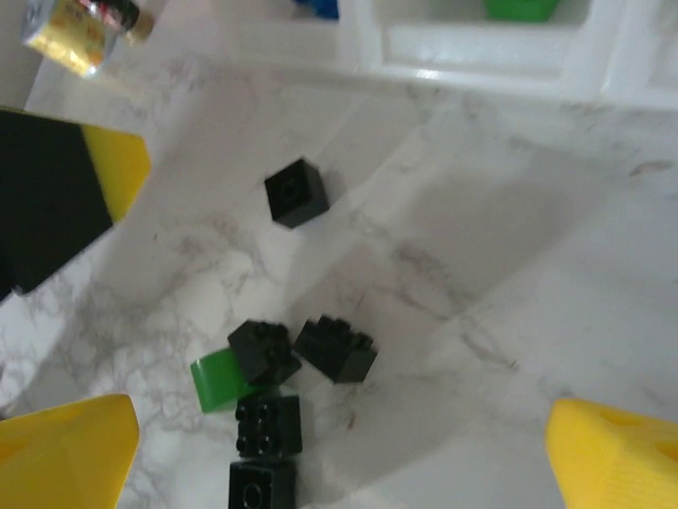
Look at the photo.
If pixel rows were numbered from the bottom of the photo upward, which of the green cube near x=217, y=376 or the one-stud black lego near x=298, y=196 would sit on a higher-numbered row? Answer in JSON.
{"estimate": "the one-stud black lego"}

Sorting by position in the frame with the lowest in the image listed first, which of the one-stud black lego near x=298, y=196 or the two-stud black lego near x=340, y=352 comes first? Answer in JSON.
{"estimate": "the two-stud black lego"}

Suppose the green cube near x=217, y=376 moved straight down the image without any sideways drift. Would it end up in the left half of the frame? Answer in JSON.
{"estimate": "yes"}

If the robot was trying to centre the green cube near x=217, y=376, did its aim overshoot to the left? Answer in JSON.
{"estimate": "no"}

